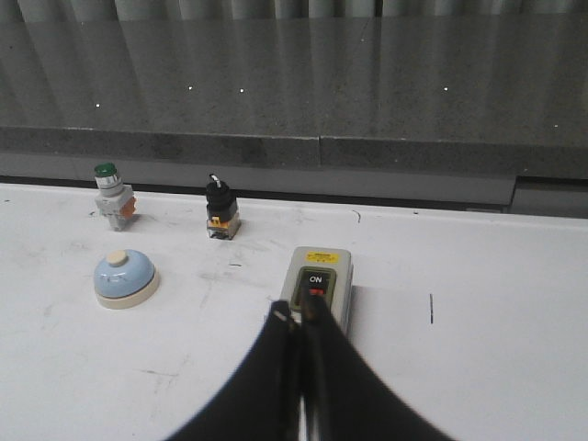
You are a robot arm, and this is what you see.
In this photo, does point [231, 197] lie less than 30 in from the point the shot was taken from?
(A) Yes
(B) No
A
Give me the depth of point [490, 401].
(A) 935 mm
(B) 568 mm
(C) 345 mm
C
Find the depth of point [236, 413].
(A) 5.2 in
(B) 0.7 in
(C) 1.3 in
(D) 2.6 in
D
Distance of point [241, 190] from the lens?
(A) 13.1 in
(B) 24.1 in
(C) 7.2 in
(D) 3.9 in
B
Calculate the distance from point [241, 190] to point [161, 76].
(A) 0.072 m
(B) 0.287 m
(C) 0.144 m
B
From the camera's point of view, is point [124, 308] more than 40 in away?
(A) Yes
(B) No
B
